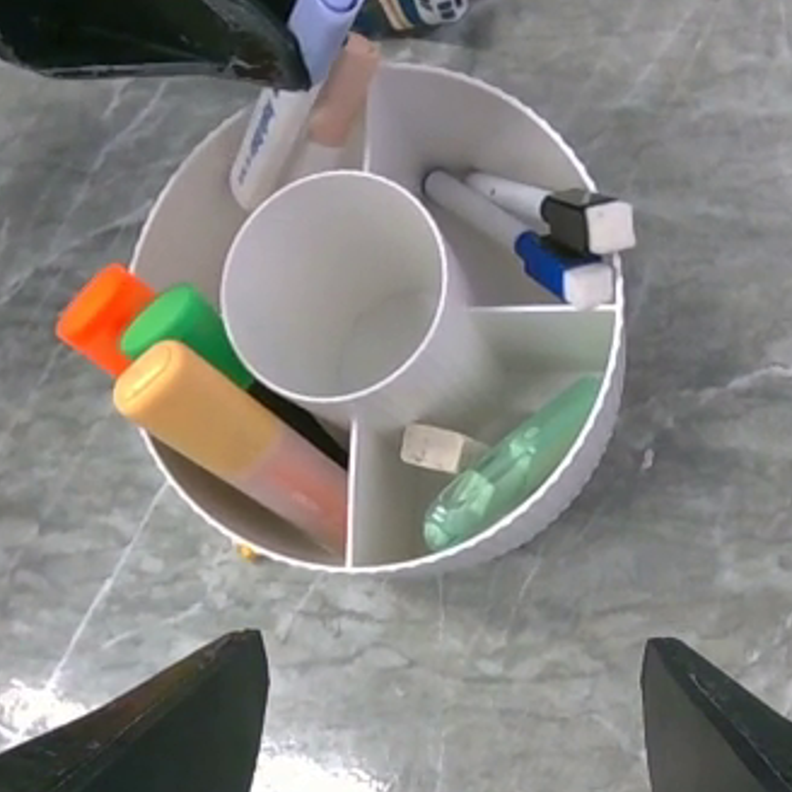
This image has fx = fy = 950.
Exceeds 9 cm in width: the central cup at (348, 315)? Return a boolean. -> false
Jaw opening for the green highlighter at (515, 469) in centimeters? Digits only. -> 1.7
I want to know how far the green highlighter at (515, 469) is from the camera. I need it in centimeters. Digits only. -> 27.0
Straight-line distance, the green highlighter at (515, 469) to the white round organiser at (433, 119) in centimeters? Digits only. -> 11.2
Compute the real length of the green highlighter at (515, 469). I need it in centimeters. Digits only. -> 6.4
